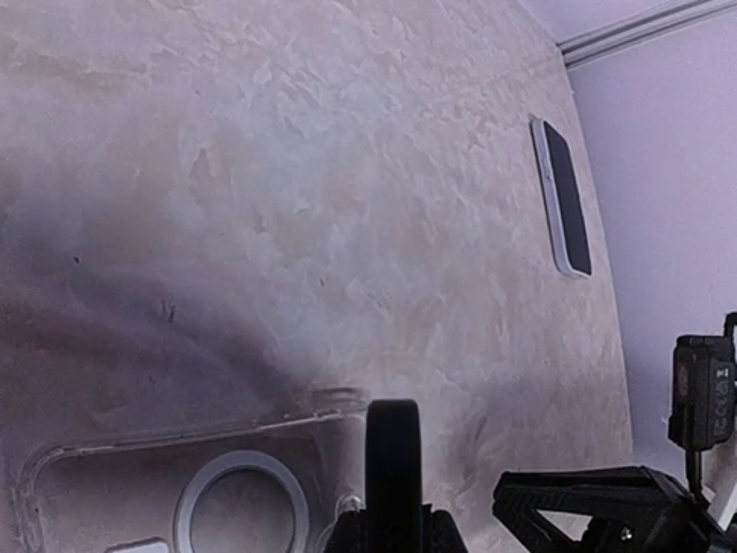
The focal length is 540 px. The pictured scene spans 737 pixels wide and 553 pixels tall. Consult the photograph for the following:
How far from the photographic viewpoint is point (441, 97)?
0.35 metres

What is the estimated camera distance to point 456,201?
33.2 centimetres

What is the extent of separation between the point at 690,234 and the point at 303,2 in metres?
0.56

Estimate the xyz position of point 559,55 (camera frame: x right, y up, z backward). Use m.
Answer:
(0.262, 0.304, -0.664)

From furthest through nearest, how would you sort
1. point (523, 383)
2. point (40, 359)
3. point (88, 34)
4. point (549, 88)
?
point (549, 88), point (523, 383), point (88, 34), point (40, 359)

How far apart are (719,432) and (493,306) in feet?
0.56

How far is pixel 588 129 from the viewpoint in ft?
2.32

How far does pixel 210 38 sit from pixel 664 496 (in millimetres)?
283

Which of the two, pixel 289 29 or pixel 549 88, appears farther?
pixel 549 88

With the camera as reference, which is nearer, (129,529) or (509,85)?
(129,529)

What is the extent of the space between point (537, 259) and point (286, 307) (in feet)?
0.88

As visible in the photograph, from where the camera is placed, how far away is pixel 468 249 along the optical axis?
332 millimetres

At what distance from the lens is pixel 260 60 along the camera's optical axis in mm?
226

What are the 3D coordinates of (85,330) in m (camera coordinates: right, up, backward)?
(-0.085, -0.016, -0.146)

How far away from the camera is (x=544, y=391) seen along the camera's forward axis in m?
0.38

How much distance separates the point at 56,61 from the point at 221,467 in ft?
0.49

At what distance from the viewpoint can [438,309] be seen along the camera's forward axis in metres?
0.29

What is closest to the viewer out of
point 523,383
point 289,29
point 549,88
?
point 289,29

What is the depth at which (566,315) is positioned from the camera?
44.5 cm

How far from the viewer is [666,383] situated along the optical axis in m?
0.59

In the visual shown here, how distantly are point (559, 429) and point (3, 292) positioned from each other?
0.38 meters

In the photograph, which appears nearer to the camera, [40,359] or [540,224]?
[40,359]

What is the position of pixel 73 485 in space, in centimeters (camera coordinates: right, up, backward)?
(-8.5, -6.0, -13.1)
